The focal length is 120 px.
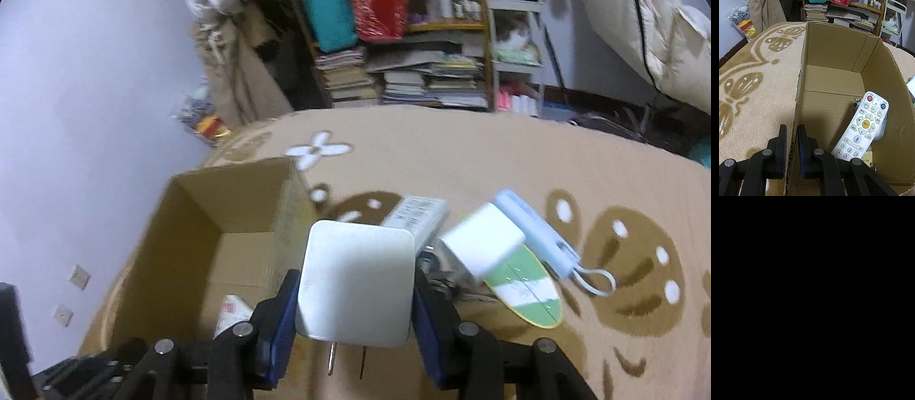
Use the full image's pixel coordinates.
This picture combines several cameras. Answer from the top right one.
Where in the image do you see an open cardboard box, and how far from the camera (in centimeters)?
(833, 56), 24.8 centimeters

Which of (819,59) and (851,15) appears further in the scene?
(851,15)

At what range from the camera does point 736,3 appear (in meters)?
0.70

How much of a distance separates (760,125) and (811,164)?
0.559 ft

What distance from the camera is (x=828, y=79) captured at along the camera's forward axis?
0.26 meters

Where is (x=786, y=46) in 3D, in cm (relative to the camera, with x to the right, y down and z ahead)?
(-8.9, -16.2, 35.3)

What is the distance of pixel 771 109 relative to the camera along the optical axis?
229mm

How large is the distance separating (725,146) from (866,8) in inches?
46.95

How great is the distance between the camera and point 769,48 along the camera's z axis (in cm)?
34.9

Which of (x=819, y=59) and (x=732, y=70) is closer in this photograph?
(x=819, y=59)

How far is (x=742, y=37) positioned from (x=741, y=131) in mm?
1204

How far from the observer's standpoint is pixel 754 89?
0.25m

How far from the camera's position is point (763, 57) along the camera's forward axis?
1.052ft

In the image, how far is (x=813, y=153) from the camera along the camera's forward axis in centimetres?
7.8

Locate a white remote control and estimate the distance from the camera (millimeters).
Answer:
[863,124], 159 millimeters

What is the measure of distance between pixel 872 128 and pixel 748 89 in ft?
0.85

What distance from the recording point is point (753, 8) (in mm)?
727

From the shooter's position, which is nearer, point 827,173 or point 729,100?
point 827,173

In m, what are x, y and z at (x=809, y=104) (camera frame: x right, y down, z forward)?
(-0.013, 0.011, 0.224)
